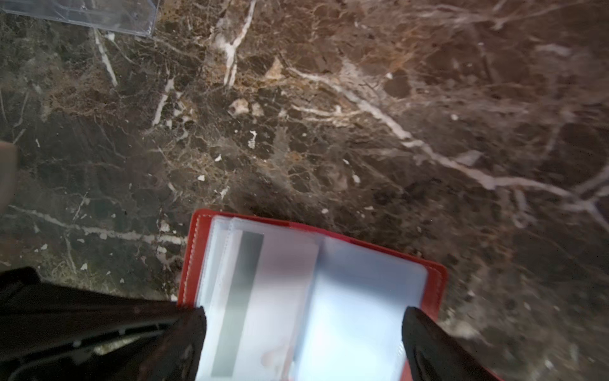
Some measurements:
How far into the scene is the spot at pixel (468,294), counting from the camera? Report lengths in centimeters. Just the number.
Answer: 12.8
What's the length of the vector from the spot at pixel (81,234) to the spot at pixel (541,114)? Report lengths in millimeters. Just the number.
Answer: 357
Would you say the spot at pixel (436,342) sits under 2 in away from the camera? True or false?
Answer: False.
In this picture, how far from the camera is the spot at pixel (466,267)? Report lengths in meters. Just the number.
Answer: 0.128
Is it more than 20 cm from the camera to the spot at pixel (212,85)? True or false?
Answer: False.
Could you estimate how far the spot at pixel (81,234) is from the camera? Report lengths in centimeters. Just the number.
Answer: 19.8
